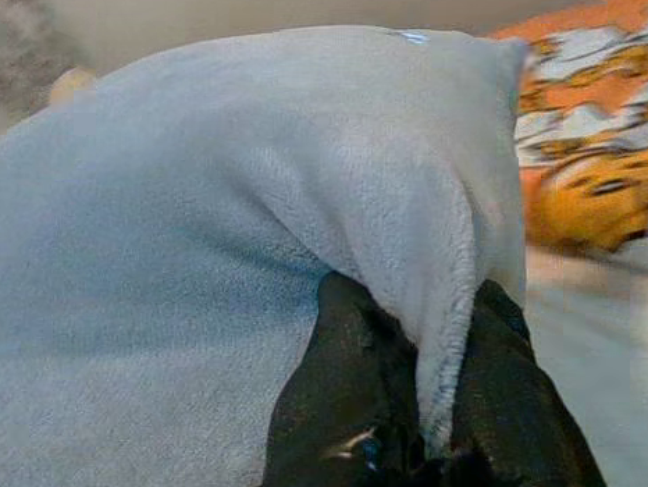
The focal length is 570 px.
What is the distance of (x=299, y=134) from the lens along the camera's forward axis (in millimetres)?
101

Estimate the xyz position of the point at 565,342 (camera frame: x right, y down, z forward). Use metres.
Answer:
(0.160, 0.066, 0.364)

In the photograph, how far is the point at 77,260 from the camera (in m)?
0.118

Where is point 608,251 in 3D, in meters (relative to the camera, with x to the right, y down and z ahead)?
(0.202, 0.006, 0.387)

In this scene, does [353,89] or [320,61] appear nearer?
[353,89]

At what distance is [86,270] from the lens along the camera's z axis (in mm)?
117

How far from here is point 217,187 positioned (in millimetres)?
107

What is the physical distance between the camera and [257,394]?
97 mm

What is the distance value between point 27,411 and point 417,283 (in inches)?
2.99

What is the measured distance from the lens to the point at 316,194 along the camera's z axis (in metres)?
0.093

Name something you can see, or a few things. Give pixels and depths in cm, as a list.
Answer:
- grey fabric (195, 233): 10.8 cm

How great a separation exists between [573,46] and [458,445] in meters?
0.920

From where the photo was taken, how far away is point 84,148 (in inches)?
5.33

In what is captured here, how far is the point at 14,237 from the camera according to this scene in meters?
0.128

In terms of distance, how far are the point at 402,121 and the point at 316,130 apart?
0.015 metres

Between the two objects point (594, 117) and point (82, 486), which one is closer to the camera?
point (82, 486)

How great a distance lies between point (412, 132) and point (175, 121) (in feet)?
0.185
